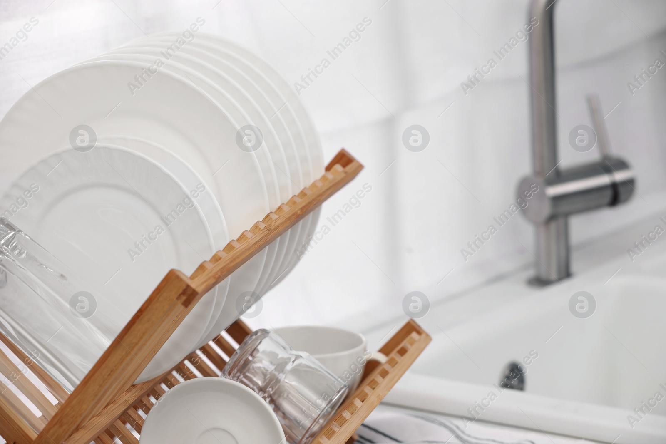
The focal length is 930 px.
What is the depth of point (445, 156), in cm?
98.4
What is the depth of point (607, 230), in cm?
118.4
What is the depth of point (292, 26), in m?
0.805
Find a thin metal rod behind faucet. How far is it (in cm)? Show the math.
Pixel: (599, 124)
Opposite edges: (591, 94), (607, 157)
Apparent size = sqrt((607 - 591)**2 + (157 - 94)**2) = 65 px
Real size ~ 7.0 cm
Depth = focal length * real size / apparent size = 930 * 7.0 / 65 = 100.2 cm
